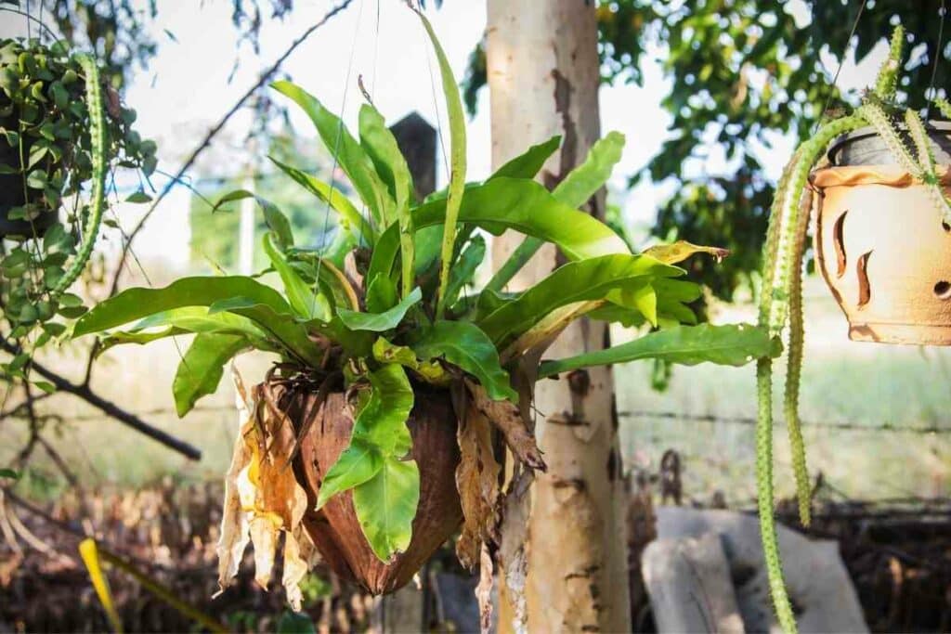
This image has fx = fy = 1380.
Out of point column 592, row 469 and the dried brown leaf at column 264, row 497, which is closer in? dried brown leaf at column 264, row 497
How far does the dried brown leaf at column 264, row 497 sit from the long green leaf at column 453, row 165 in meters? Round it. 0.4
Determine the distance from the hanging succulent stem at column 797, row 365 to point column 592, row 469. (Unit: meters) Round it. 0.4
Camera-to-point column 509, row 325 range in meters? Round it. 1.3
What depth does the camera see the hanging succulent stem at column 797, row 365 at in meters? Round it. 1.4
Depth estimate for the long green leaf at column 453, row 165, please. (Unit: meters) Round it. 1.2
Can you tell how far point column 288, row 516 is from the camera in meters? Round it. 1.3
